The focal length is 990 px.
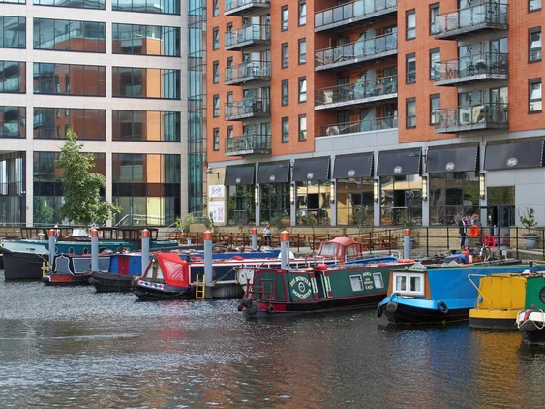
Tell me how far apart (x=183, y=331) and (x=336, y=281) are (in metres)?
7.52

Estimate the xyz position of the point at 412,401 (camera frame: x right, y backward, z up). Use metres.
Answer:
(3.16, -22.35, -4.43)

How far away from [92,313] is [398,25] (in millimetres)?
33956

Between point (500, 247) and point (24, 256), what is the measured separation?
29.8 meters

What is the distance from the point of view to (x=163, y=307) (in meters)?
42.3

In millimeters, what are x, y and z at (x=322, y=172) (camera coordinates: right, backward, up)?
(3671, -72431, 2365)

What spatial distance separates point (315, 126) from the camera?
73.7 meters

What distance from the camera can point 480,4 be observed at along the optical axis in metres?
57.5

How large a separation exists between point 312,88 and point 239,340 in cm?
4404

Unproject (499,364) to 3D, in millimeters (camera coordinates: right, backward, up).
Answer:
(6011, -26365, -4251)

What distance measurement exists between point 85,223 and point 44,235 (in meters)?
8.20

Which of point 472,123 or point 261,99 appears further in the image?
point 261,99

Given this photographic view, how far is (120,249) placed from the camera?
2262 inches

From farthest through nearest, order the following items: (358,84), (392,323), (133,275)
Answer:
(358,84)
(133,275)
(392,323)

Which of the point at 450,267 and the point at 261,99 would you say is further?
the point at 261,99

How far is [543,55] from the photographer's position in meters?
55.6

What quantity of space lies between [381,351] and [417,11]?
39083 mm

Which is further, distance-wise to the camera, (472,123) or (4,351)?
(472,123)

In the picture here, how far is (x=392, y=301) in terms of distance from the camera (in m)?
34.4

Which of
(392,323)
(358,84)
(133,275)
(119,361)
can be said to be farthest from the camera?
(358,84)

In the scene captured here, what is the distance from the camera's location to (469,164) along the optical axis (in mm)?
59833

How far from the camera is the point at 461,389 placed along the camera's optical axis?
2358 centimetres

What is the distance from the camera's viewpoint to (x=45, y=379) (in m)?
25.5
